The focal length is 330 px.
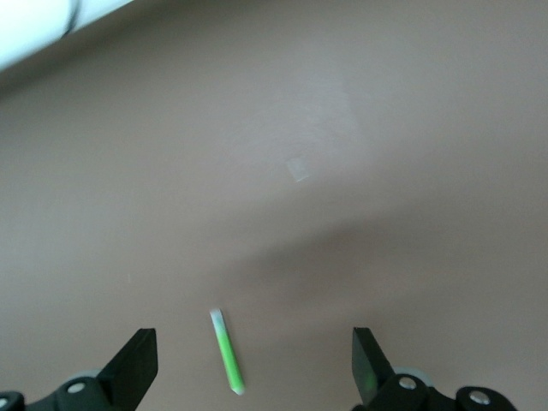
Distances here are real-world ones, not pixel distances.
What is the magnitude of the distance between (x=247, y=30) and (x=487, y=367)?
1.841 feet

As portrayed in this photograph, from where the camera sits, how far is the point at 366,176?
1.431ft

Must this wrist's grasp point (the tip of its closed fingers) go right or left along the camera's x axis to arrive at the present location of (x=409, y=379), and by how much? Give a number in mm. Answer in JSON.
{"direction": "right", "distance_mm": 52}

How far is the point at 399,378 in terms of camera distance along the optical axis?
107mm

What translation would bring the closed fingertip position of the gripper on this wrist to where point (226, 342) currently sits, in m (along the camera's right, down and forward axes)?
(-0.065, 0.138, 0.334)

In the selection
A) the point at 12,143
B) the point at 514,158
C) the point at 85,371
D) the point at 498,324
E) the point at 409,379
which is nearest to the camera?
the point at 409,379

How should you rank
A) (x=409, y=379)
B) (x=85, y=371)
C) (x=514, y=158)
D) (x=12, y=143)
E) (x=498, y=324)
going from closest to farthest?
(x=409, y=379) < (x=514, y=158) < (x=498, y=324) < (x=12, y=143) < (x=85, y=371)

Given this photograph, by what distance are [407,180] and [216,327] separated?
0.345m

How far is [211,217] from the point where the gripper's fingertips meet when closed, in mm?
321

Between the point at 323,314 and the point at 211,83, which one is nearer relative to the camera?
the point at 211,83

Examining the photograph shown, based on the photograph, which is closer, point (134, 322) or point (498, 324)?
point (498, 324)

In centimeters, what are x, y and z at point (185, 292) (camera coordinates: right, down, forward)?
(-13.7, 12.4, 49.6)

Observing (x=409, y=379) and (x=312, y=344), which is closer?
(x=409, y=379)

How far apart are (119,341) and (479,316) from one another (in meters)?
0.537

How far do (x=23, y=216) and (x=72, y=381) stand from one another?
522mm

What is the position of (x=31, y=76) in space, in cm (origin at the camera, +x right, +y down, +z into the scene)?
(-35.0, -18.9, 46.9)

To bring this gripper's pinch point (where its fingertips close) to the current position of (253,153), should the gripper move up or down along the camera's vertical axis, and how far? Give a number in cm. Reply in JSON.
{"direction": "up", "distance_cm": 13.7}

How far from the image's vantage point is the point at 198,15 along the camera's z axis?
1.404 feet

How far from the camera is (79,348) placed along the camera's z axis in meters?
0.536

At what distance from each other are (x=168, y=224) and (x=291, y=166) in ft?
0.648

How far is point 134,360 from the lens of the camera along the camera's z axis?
126 mm

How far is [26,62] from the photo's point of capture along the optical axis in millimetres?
467

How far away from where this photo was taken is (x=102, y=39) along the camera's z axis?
44.8 centimetres

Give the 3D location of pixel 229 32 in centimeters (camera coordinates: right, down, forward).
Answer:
(-6.0, -22.9, 42.6)

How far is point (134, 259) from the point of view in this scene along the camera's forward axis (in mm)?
497

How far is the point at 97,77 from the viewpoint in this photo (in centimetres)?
45.8

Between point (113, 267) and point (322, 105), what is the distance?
0.387 m
